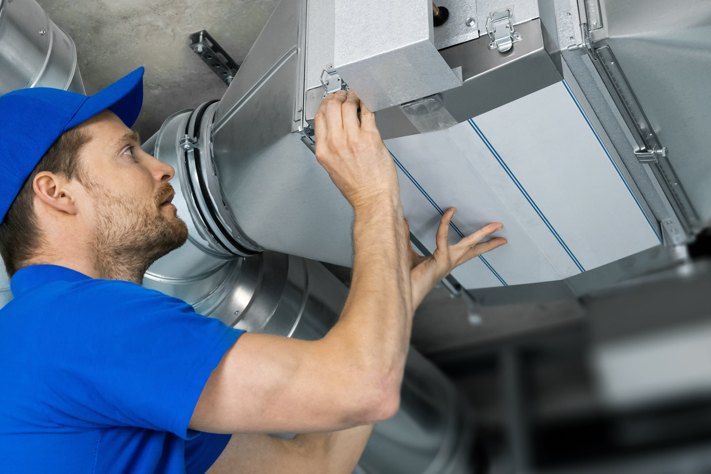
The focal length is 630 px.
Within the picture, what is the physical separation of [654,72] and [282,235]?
0.69m

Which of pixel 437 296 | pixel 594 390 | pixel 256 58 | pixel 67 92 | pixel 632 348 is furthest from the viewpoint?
pixel 594 390

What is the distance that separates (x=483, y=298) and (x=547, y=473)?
6129 mm

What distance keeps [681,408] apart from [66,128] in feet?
26.3

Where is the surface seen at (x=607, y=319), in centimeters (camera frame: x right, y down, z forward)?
(210, 69, 530)

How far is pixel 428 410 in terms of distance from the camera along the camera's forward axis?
189 centimetres

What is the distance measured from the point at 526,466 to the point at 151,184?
5.55m

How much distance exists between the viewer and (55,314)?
2.38 feet

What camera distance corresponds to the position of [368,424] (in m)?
1.04

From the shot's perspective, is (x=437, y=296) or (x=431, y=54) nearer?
(x=431, y=54)

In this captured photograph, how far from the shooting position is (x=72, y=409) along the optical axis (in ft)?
2.33

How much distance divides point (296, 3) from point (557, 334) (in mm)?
3373

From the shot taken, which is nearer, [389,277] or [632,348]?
[389,277]

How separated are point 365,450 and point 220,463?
803 millimetres

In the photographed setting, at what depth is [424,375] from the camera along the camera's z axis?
1919mm

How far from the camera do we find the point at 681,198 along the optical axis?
3.72ft

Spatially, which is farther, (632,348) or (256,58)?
(632,348)

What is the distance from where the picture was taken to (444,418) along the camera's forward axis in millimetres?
1955

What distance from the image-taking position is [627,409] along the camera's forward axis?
7757 millimetres

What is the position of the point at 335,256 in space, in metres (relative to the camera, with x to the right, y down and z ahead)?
(-0.04, 0.04, 1.27)

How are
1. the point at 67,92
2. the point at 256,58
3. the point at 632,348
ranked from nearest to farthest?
the point at 67,92
the point at 256,58
the point at 632,348

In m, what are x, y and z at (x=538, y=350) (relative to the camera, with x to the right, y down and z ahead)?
(1.39, 0.87, 4.84)

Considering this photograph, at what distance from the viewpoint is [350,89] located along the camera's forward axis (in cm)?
91
